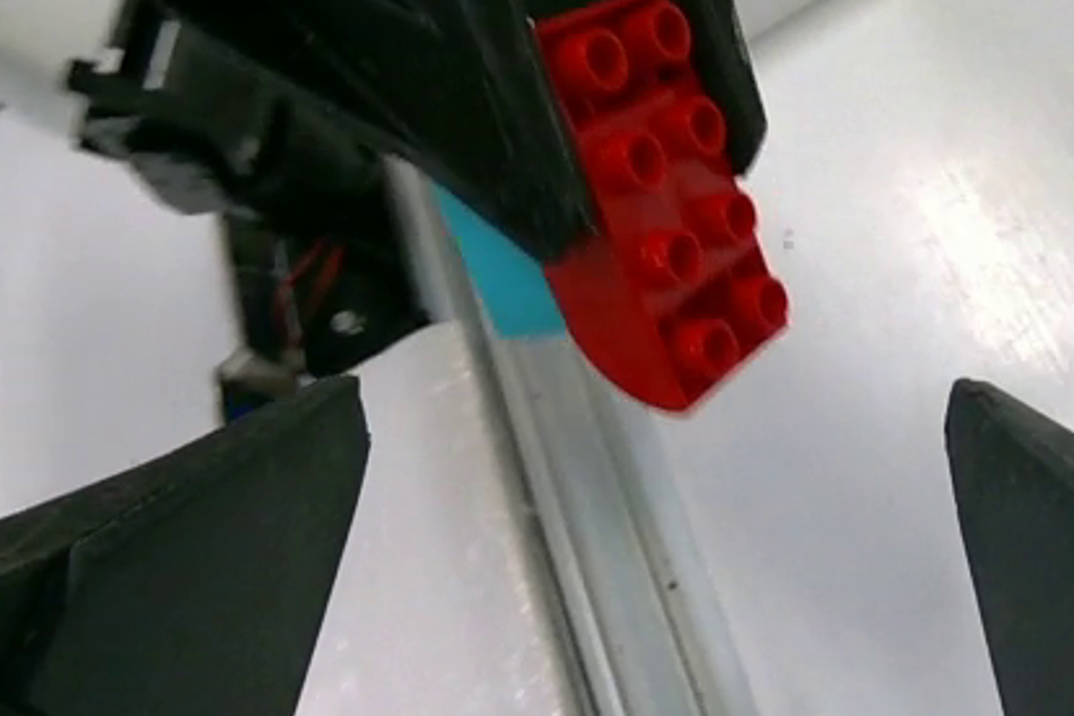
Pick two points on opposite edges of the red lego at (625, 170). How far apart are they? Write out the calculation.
Actual span: about 6.2 cm
Edges: (568, 12), (705, 393)
Apparent span = sqrt((705 - 568)^2 + (393 - 12)^2) = 405 px
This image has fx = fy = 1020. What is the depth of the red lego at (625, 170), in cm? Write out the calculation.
Depth = focal length * actual span / apparent span = 1020 * 6.2 / 405 = 15.6 cm
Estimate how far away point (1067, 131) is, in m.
0.389
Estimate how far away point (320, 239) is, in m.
0.511
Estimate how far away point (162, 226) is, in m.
0.592
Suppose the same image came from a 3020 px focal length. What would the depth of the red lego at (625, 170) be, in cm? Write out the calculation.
Depth = focal length * actual span / apparent span = 3020 * 6.2 / 405 = 46.2 cm
